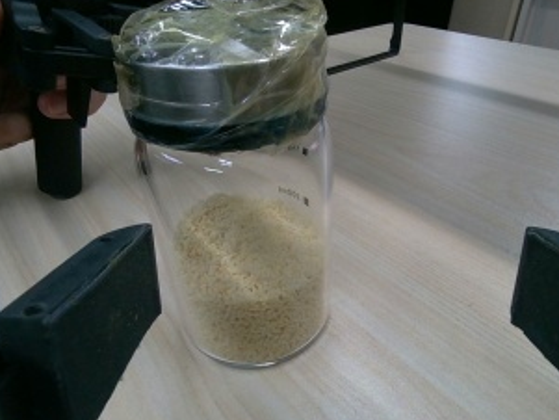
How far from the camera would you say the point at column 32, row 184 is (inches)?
Somewhere near 10.0 in.
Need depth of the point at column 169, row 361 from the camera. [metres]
Estimated at 0.150 m.
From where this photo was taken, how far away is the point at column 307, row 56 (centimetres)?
9.4 cm, roughly.
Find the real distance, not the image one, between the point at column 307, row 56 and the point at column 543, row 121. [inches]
Roughly 11.7 in.
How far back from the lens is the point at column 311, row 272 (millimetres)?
Close to 133 mm.
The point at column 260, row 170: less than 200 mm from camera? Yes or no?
yes
